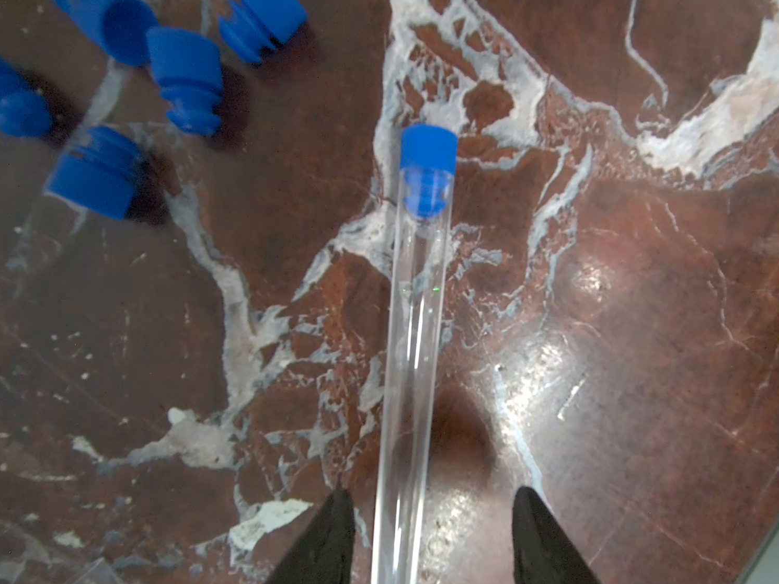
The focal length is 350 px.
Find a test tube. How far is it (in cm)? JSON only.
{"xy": [428, 151], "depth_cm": 9.2}
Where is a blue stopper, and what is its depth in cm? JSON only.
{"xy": [184, 53], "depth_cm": 8.7}
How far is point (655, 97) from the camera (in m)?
0.108
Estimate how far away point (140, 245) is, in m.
0.104
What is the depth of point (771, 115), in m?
0.110
